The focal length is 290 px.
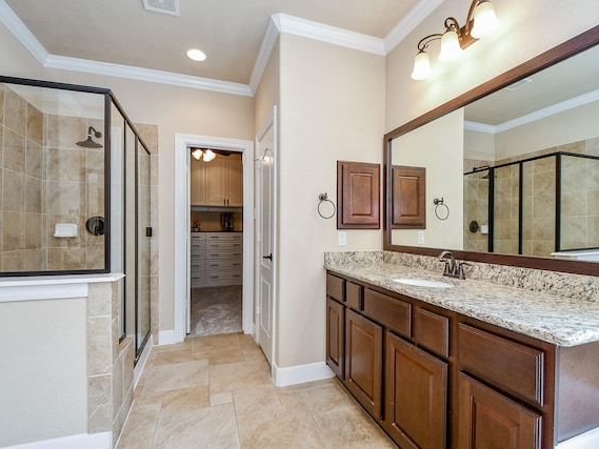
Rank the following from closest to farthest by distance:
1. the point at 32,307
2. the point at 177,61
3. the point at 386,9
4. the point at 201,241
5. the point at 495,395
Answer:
the point at 495,395, the point at 32,307, the point at 386,9, the point at 177,61, the point at 201,241

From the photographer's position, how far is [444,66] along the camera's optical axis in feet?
6.29

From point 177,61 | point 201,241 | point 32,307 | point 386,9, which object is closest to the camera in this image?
point 32,307

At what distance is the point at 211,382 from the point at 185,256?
53.3 inches

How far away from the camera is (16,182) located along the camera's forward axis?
7.51ft

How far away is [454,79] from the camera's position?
6.06 ft

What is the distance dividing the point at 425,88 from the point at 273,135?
1209mm

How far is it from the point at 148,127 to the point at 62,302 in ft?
6.73

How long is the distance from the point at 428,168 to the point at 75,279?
235 centimetres

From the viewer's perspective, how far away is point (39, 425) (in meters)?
1.56

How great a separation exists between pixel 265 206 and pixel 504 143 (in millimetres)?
1881

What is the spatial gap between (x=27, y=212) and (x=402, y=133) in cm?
308

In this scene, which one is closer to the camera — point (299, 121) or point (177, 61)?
point (299, 121)

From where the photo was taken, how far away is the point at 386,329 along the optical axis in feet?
5.22

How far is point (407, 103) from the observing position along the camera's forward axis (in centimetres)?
225

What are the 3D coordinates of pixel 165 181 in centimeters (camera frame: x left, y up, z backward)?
(141, 45, -308)

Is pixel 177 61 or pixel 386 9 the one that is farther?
pixel 177 61

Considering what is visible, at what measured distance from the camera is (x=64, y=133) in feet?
8.42

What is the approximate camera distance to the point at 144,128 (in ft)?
9.91

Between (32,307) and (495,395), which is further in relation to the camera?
(32,307)

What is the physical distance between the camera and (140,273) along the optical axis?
271cm

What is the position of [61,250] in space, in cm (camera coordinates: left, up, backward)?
(196, -22, -243)

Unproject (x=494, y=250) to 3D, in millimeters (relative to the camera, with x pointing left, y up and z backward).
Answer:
(-1096, -148, -1594)
